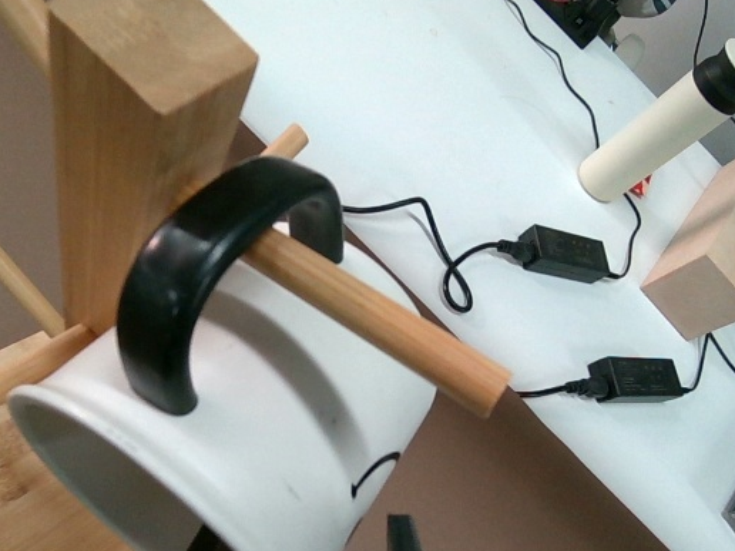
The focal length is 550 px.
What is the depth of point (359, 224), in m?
0.540
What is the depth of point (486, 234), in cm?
60.8
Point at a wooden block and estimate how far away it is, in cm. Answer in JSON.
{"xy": [725, 247], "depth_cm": 63.6}
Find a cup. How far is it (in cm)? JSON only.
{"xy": [271, 419], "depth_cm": 12.1}
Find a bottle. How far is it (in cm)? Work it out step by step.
Location: (675, 110)
Edge pixels: (655, 101), (689, 145)
Apparent span = √((689 − 655)² + (145 − 101)²) = 56 px
Real span ≈ 6.4 cm
Distance = focal length × real span / apparent span = 550 × 6.4 / 56 = 62.9 cm
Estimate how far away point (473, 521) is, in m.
0.468
